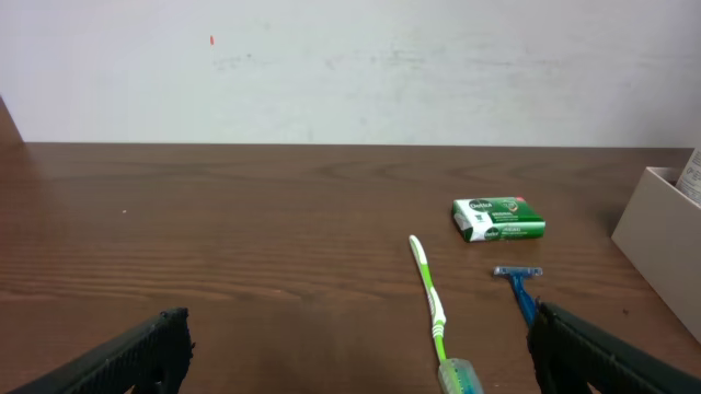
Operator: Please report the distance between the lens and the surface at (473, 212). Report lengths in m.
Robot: Depth: 0.39 meters.
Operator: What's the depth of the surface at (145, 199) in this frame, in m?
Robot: Around 0.46 meters.
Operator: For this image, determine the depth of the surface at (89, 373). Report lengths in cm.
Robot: Maybe 6 centimeters.
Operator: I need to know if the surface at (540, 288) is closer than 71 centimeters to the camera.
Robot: Yes.
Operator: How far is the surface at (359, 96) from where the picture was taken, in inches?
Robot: 23 inches.
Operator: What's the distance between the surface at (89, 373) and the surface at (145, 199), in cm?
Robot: The distance is about 45 centimeters.
